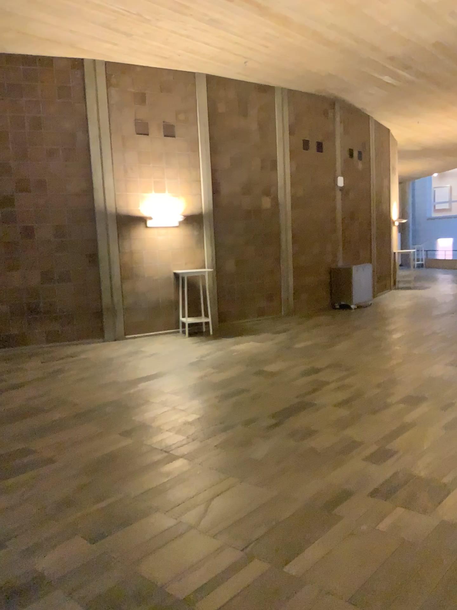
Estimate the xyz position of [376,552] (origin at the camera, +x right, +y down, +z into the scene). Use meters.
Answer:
(0.74, 1.27, 2.54)

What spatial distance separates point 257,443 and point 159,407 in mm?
1339

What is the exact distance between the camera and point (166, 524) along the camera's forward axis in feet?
9.46

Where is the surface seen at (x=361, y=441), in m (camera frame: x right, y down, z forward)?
(1.04, 1.10, 3.94)

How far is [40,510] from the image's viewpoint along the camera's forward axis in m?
3.11

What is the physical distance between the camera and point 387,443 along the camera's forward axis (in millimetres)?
3871

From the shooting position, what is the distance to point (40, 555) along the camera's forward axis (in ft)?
8.66

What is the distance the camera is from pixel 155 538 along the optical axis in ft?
9.01

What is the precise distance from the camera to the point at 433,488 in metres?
3.15

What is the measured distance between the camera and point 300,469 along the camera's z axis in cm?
350

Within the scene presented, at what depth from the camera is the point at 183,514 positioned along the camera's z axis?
2979mm

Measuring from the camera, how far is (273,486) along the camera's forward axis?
10.8 feet

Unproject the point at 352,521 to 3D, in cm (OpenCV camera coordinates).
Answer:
(69, 124, 283)

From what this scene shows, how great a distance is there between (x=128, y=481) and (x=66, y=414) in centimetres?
170
